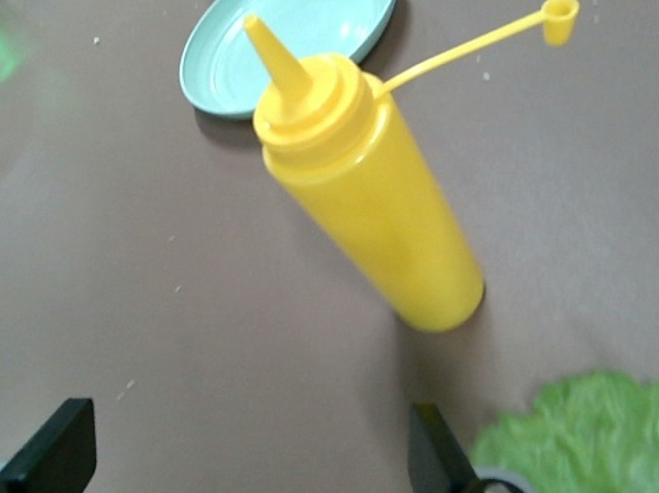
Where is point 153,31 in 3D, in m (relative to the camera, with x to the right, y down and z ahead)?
(-0.194, -0.237, 0.569)

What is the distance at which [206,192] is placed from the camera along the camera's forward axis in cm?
39.8

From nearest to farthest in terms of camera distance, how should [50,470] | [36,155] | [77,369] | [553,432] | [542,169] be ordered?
[50,470] → [553,432] → [542,169] → [77,369] → [36,155]

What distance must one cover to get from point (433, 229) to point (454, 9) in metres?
0.24

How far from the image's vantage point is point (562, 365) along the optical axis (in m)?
0.24

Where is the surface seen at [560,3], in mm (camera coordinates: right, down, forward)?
(68, -71, 158)

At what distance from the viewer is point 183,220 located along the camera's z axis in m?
0.39

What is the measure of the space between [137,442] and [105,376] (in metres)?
0.06

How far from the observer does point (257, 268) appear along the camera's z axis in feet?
1.12

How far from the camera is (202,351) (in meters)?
0.33

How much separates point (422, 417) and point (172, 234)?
291 millimetres

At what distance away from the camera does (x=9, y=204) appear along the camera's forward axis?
1.713ft

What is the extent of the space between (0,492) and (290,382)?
0.20 m

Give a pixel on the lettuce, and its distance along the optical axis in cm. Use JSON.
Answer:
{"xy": [624, 437], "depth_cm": 21.4}

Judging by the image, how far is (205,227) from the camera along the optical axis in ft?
1.25

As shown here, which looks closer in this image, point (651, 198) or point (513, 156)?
point (651, 198)

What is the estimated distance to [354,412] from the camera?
0.27 meters

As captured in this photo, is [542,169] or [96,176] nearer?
[542,169]
